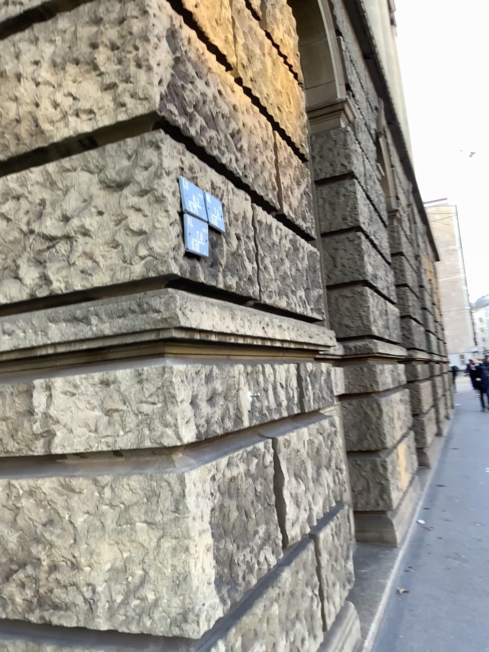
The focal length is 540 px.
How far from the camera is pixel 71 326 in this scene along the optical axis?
1691mm

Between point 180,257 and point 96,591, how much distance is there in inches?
40.7

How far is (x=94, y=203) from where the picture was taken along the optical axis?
173 centimetres

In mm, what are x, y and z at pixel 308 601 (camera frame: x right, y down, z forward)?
(283, 1233, 2367)

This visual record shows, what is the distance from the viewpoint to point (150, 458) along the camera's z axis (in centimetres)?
169

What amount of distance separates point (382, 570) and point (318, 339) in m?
2.07

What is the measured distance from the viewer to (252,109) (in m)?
2.59

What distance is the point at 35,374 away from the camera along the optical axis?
1.80 meters

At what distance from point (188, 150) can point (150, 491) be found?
1.12m

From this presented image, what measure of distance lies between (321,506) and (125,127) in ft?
6.48

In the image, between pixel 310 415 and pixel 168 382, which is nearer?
pixel 168 382

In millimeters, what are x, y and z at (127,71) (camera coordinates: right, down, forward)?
(-366, -781, 1708)

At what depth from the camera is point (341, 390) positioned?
185 inches

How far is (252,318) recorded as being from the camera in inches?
83.9

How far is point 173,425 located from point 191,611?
517 mm

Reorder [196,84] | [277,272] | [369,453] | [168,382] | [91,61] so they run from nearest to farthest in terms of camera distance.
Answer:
[168,382], [91,61], [196,84], [277,272], [369,453]

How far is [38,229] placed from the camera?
1.83m

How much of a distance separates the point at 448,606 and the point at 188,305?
3050 millimetres

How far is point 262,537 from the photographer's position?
2.00 meters

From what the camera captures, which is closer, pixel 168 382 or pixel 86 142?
pixel 168 382

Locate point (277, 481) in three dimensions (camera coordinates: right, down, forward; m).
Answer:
(0.14, 0.66, 2.20)

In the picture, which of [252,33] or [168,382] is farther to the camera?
[252,33]

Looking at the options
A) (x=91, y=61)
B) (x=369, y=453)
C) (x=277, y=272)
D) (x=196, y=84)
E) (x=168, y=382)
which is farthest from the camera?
(x=369, y=453)
